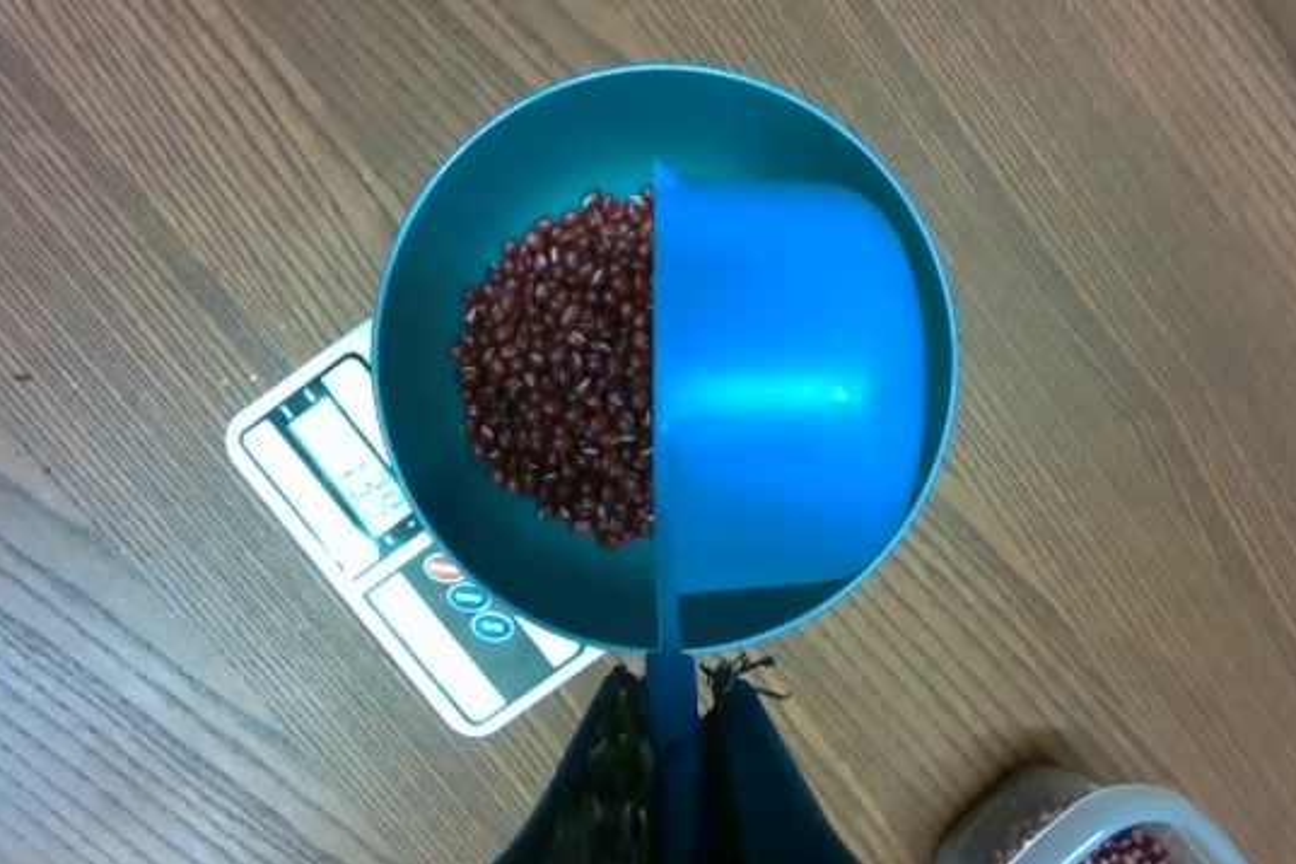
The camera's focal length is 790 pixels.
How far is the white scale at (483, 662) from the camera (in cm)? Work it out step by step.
Real size ≈ 15.2 cm
Opposite edges: (290, 377), (524, 708)
Apparent size = √((524 - 290)² + (708 - 377)²) = 405 px
Depth = focal length × real size / apparent size = 790 × 15.2 / 405 = 29.6 cm
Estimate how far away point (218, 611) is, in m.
0.298
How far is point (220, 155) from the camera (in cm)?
29.2
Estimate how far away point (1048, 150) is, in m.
0.349
